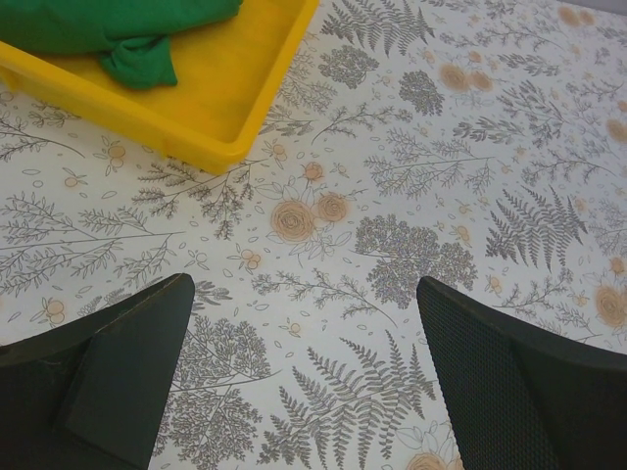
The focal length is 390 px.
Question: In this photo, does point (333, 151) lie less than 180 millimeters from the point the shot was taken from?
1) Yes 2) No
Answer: 2)

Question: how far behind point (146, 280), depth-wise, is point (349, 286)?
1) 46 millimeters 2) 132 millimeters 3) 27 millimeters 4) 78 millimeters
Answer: 1)

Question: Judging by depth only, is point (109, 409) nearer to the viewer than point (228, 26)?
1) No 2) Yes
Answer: 2)

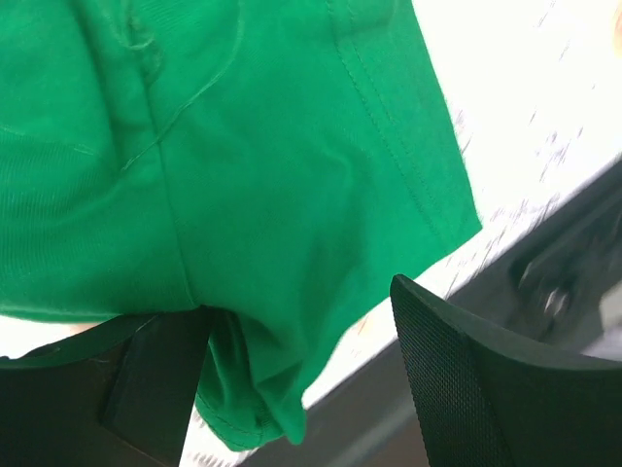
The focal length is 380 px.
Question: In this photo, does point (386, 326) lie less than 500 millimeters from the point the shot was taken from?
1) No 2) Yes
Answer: 2)

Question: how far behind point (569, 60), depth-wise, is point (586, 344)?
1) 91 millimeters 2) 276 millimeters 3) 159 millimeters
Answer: 1)

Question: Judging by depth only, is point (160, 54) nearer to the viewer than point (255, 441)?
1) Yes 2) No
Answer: 1)

